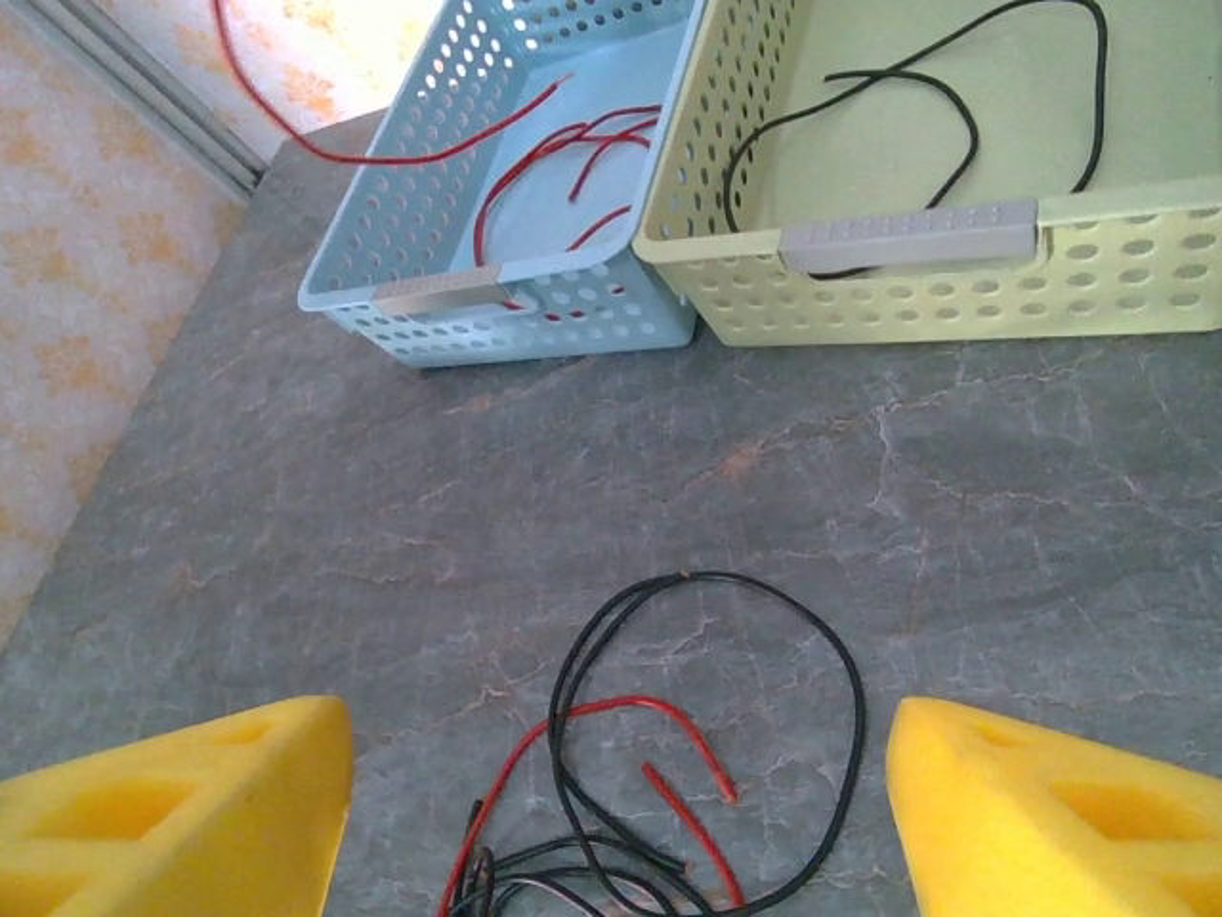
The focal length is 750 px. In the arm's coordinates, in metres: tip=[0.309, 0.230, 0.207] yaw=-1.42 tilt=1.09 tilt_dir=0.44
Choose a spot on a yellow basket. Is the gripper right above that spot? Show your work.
Yellow basket: pixel (1127, 262)
Spot straight below the gripper: (904, 843)
Gap right in the picture ≈ 0.109 m
Gap up in the picture ≈ 0.155 m
Picture right, in the arm's axes = (cos(yaw), sin(yaw)) = (cos(-1.42), sin(-1.42)) = (0.150, -0.989)
Picture up, in the arm's axes = (-sin(yaw), cos(yaw)) = (0.989, 0.150)
Move = gap right × picture right + gap up × picture up = 0.109 × (0.150, -0.989) + 0.155 × (0.989, 0.150) = (0.170, -0.085) m
Target = tip + move = (0.309, 0.230) + (0.170, -0.085) = (0.479, 0.145) m
Length of the move = √(0.170² + (-0.085)²) = 0.190 m
Lined up (within 0.02 m)? 0.190 ≥ 0.02, so no
